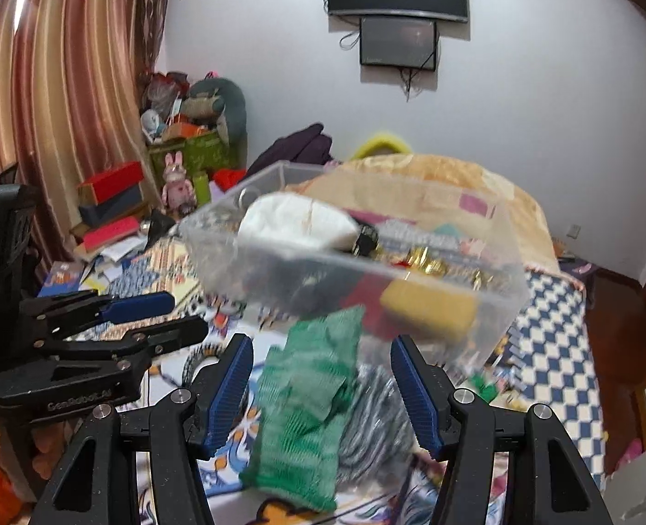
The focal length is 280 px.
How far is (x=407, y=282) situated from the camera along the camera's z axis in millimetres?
153

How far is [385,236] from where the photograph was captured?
1.043 ft

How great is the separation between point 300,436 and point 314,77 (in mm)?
1719

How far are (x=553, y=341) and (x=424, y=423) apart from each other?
21.2cm

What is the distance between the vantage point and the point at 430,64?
1.082m

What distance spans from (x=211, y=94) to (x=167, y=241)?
64.50 inches

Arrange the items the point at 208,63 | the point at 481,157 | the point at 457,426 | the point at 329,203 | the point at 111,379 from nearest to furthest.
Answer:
the point at 457,426, the point at 111,379, the point at 329,203, the point at 481,157, the point at 208,63

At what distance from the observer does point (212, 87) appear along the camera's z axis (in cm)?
149.6

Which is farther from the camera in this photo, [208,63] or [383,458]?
[208,63]

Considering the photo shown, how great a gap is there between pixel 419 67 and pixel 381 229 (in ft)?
4.261

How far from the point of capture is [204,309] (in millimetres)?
240

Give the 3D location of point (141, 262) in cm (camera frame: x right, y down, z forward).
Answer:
(-23.0, -0.1, 31.0)

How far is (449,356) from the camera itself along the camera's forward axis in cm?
17.7

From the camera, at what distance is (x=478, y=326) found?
0.150 metres

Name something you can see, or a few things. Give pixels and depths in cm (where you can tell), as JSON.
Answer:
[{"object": "clear bin", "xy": [420, 284]}, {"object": "green knit cloth", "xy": [301, 408], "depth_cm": 12.0}]

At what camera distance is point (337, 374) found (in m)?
0.130

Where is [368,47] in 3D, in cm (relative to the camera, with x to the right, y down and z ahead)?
(23.3, -110.4, 113.8)

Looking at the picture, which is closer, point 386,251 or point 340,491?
point 340,491
